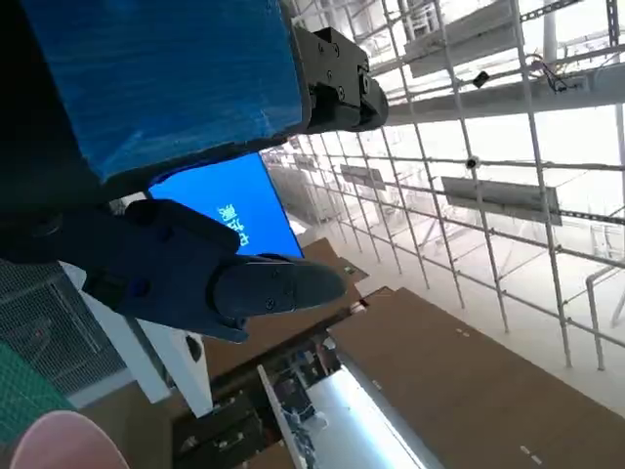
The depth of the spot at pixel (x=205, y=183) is 107 centimetres.
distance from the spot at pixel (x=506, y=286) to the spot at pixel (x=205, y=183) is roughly 330 centimetres
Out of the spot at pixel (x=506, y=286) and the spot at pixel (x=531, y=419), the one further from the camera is the spot at pixel (x=506, y=286).
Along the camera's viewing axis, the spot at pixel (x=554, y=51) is 238 centimetres out.
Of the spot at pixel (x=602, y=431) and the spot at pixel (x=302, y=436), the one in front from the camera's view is the spot at pixel (x=602, y=431).
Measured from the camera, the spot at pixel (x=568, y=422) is 223 centimetres away.
